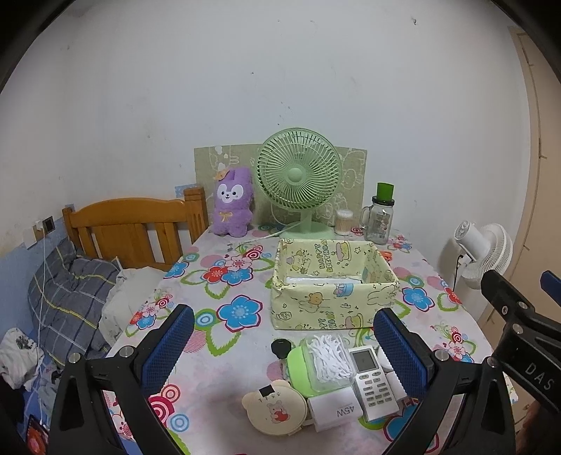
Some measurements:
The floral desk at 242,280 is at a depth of 0.47 m.
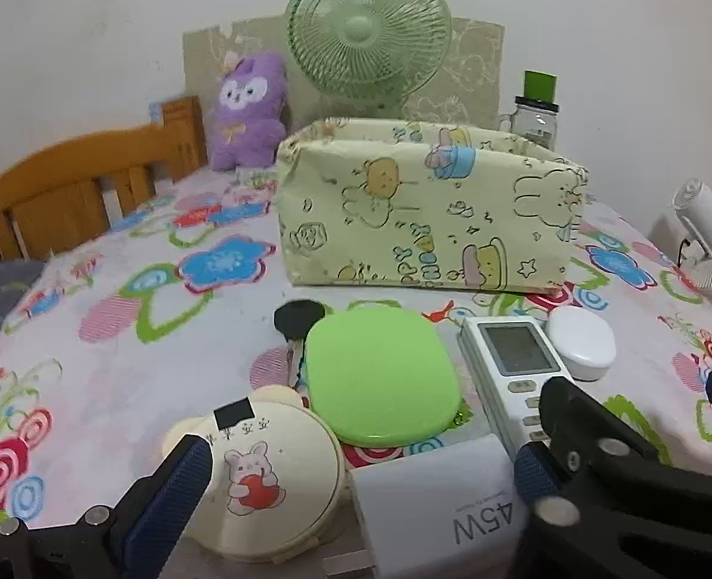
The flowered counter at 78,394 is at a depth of 0.17 m.
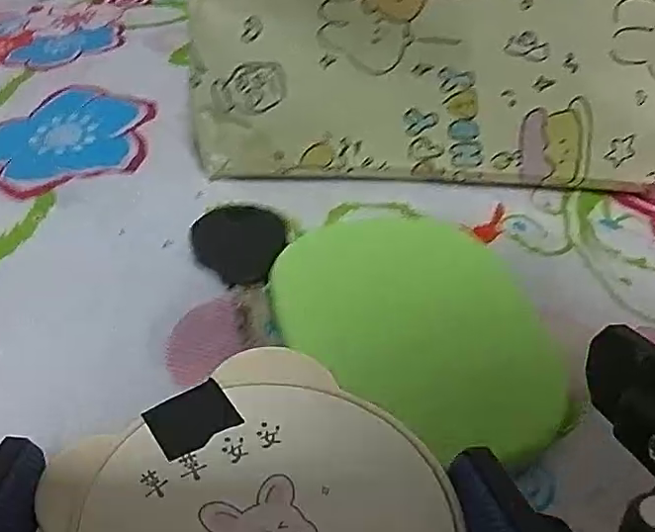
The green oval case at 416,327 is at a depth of 0.16 m.
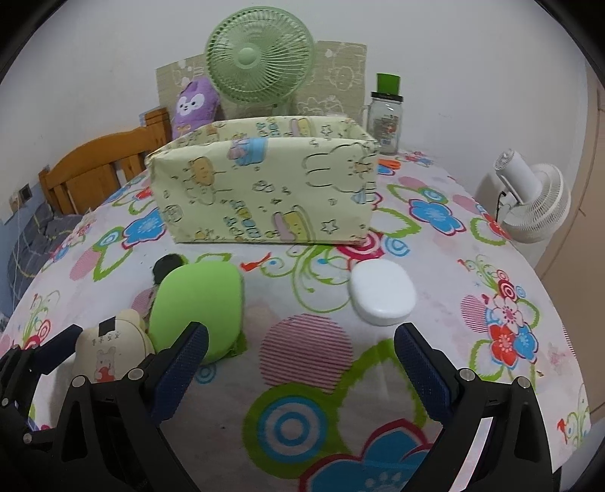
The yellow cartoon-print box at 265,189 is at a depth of 0.17 m.
